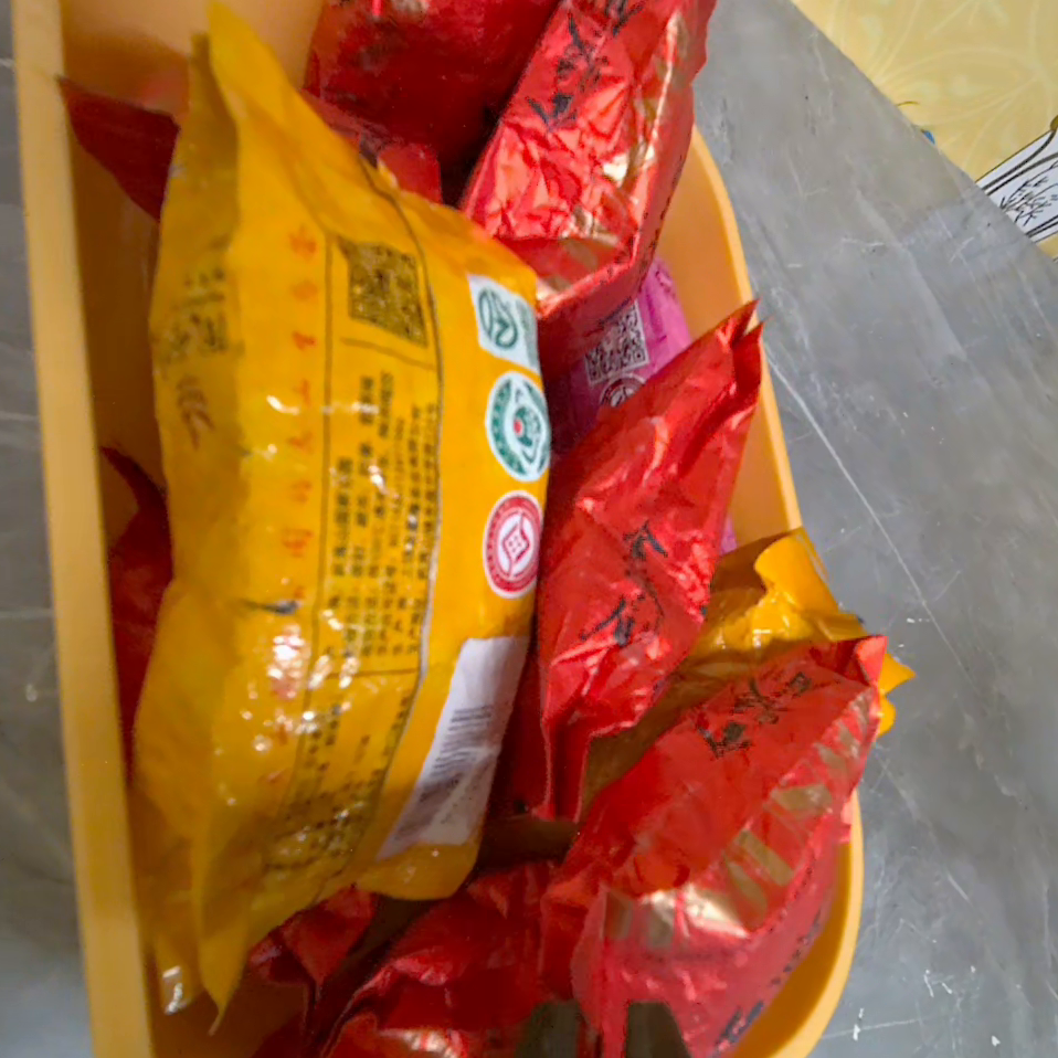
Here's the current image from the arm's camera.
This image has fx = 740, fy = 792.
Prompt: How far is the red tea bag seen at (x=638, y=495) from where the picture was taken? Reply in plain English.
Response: Relative to the camera, the red tea bag seen at (x=638, y=495) sits at a depth of 5.1 inches.

